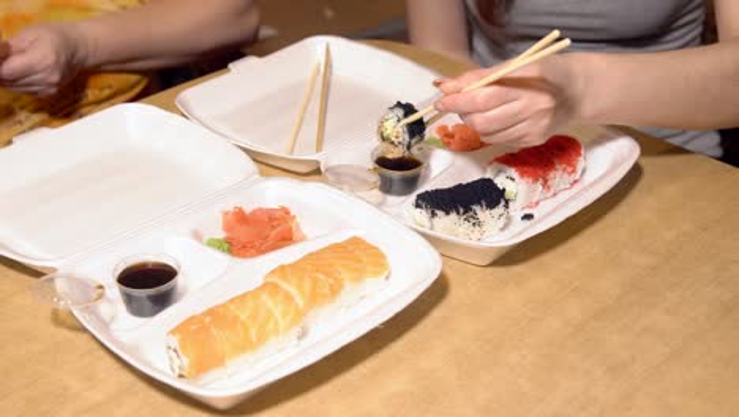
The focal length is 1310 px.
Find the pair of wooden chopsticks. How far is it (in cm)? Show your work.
Location: (507, 68)
Edges: (398, 127), (569, 38)
Size in pixels = √((569 − 398)² + (127 − 38)²) = 193 px
Actual size ≈ 15.6 cm
Distance = focal length × actual size ÷ size in pixels = 1310 × 15.6 ÷ 193 = 105.9 cm
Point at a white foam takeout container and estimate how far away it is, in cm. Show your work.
Location: (357, 131)
Edges: (180, 93), (600, 195)
Size in pixels = √((600 − 180)² + (195 − 93)²) = 432 px
Actual size ≈ 43.5 cm
Distance = focal length × actual size ÷ size in pixels = 1310 × 43.5 ÷ 432 = 131.9 cm
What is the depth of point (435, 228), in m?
1.10
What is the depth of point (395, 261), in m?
1.08
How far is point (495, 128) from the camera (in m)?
1.11
